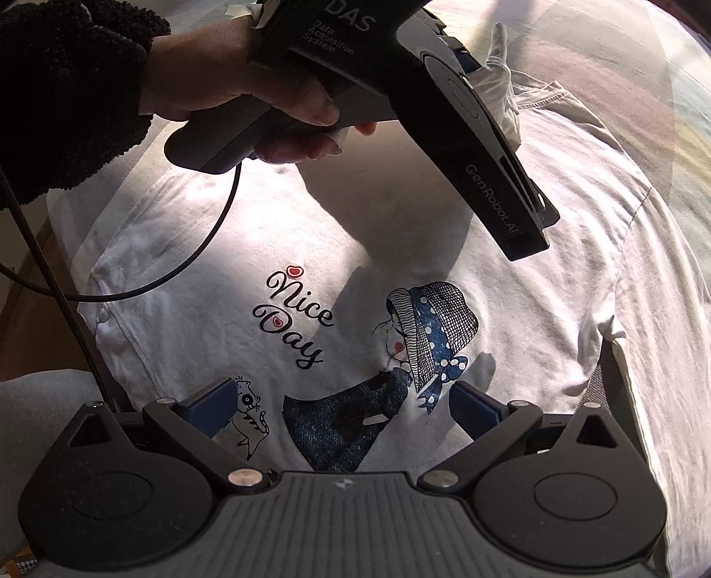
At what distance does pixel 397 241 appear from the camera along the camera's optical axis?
0.772 feet

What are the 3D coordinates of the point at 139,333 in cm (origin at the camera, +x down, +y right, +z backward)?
(2.6, -19.4, -27.3)

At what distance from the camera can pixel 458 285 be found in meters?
0.215

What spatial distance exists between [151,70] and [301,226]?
0.580ft

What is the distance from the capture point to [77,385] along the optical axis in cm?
26.9

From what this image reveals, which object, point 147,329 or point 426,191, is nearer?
point 426,191

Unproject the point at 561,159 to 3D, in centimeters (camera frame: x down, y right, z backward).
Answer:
(-12.5, 18.6, -21.8)

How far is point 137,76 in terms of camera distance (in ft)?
0.296

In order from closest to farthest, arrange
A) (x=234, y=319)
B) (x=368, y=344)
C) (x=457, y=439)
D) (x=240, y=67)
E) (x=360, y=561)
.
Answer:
1. (x=360, y=561)
2. (x=240, y=67)
3. (x=457, y=439)
4. (x=368, y=344)
5. (x=234, y=319)

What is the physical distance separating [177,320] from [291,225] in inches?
5.05

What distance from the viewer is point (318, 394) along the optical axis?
218 mm

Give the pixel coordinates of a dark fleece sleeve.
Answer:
[71,89]

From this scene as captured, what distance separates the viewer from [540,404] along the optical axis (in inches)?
7.04

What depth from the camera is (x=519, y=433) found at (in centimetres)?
6.9

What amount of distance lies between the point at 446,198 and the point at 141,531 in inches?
10.07

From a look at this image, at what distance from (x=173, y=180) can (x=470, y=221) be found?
0.314 meters

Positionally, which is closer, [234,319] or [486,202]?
[486,202]

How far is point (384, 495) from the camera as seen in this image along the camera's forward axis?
0.051 metres
